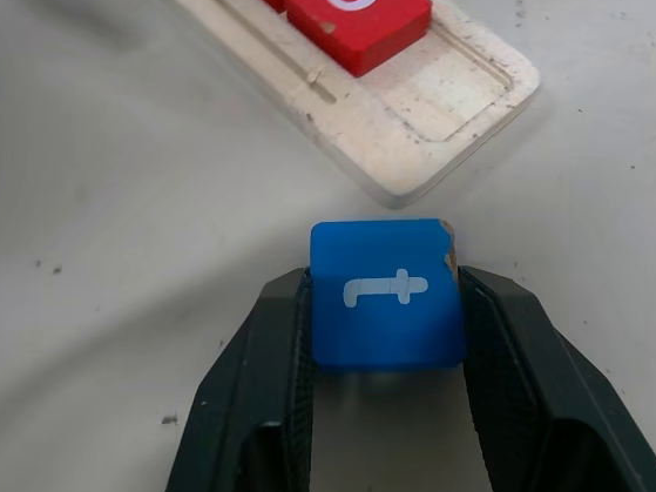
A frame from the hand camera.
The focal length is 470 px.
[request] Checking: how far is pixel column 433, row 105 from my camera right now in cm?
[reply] 11.7 cm.
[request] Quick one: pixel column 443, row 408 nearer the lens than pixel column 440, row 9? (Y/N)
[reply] Y.
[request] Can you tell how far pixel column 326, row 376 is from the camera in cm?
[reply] 9.7 cm.
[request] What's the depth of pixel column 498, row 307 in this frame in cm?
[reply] 7.6 cm.
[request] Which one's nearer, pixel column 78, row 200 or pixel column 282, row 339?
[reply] Pixel column 282, row 339.
